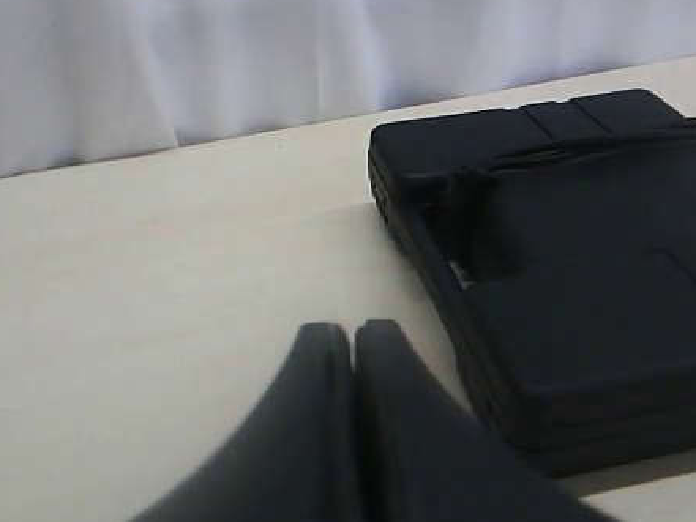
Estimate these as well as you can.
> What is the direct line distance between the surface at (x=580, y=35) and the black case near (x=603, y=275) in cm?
44
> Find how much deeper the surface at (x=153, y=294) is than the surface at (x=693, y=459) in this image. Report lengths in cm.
14
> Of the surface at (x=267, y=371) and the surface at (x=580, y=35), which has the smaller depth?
surface at (x=267, y=371)
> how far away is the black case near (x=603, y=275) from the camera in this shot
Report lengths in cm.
40
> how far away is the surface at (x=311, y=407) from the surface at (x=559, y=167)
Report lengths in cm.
41
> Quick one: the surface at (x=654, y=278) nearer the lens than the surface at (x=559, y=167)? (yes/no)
Yes
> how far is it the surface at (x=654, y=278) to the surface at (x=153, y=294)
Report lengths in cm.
30
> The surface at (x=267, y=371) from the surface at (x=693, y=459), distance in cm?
21
